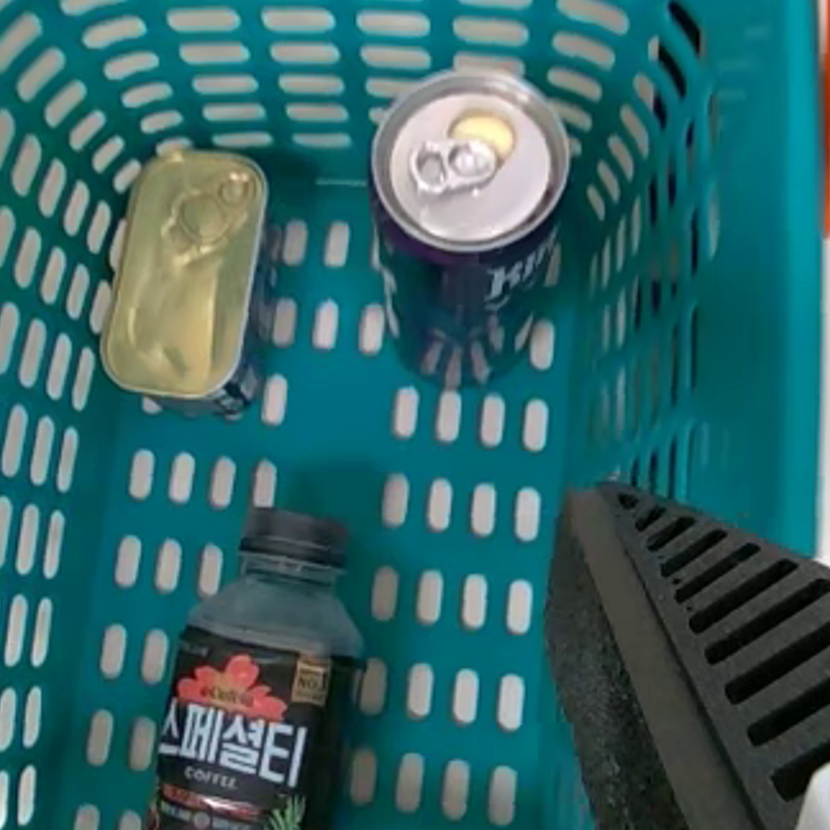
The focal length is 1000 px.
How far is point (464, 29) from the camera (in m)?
0.347
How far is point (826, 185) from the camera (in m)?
0.215
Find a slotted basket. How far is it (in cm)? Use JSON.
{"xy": [39, 6], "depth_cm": 34.1}
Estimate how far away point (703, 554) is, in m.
0.103
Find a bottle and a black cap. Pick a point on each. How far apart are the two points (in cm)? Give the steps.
Bottle: pixel (267, 664), depth ≈ 34.1 cm
Black cap: pixel (295, 536), depth ≈ 36.3 cm
Offset in the image plane ≈ 4.2 cm
Depth offset = 36.3 - 34.1 = 2.2 cm
Distance = √(offset in the image plane² + depth offset²) = √(4.2² + 2.2²) = 4.7 cm
